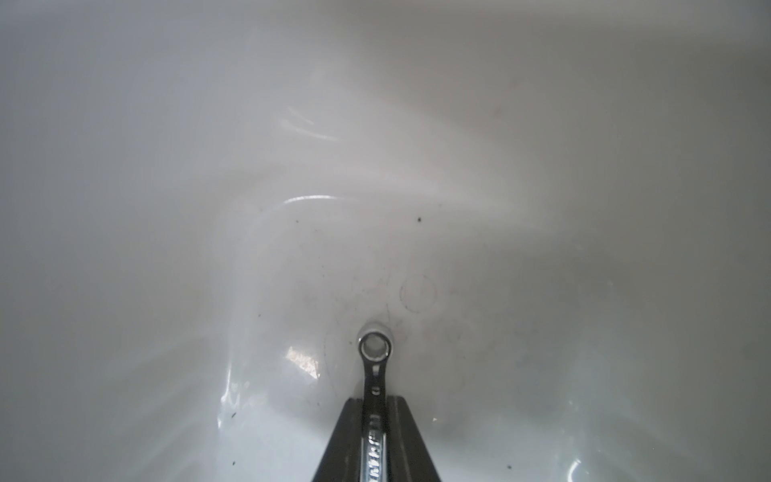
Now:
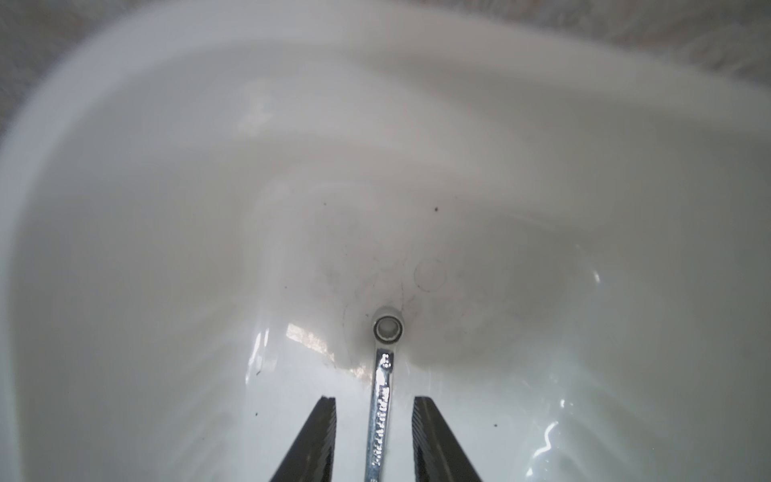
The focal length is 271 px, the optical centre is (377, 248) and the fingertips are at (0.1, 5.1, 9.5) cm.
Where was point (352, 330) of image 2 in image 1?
[334, 360]
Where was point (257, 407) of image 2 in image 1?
[234, 455]
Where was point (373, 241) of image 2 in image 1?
[352, 258]
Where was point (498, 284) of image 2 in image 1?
[496, 300]
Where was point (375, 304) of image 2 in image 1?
[358, 327]
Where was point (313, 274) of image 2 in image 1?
[288, 297]
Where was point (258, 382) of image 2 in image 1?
[234, 426]
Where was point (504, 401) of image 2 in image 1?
[515, 437]
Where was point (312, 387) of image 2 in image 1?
[296, 428]
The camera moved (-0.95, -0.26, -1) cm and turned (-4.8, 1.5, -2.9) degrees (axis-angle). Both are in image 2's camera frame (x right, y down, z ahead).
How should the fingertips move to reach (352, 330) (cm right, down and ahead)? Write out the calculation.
Match in image 1: (334, 360)
Lens distortion: small
Corrected for the turn = (334, 360) rotated by (4.8, -1.5, 2.9) degrees = (323, 332)
Disparity in x = 323 - 352 = -29 px
Pixels from centre = 323 - 377 = -54 px
Depth = (focal length * move right - pixels from centre * move ahead) / disparity = (271 * (-0.95) - (-54) * (-1)) / (-29) = (-257.45 - 54) / (-29) = -311.45 / (-29) = 10.7 cm
Right of the camera ≈ -1.0 cm
Down from the camera ≈ 3.0 cm
Offset = (right, down, depth) - fingertips = (-1.0, 3.0, 10.7) - (0.1, 5.1, 9.5) = (-1.1, -2.1, 1.2) cm
Between the fingers? no
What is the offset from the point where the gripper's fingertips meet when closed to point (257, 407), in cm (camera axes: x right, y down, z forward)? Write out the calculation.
Match in image 1: (234, 455)
Lens distortion: small
Corrected for the turn = (234, 455) rotated by (4.8, -1.5, 2.9) degrees = (224, 417)
Disparity in x = 224 - 257 = -33 px
Pixels from centre = 224 - 377 = -153 px
Depth = (focal length * move right - pixels from centre * move ahead) / disparity = (271 * (-0.95) - (-153) * (-1)) / (-33) = (-257.45 - 153) / (-33) = -410.45 / (-33) = 12.4 cm
Right of the camera ≈ -5.5 cm
Down from the camera ≈ 6.8 cm
Offset = (right, down, depth) - fingertips = (-5.5, 6.8, 12.4) - (0.1, 5.1, 9.5) = (-5.6, 1.7, 2.9) cm
Between the fingers? no
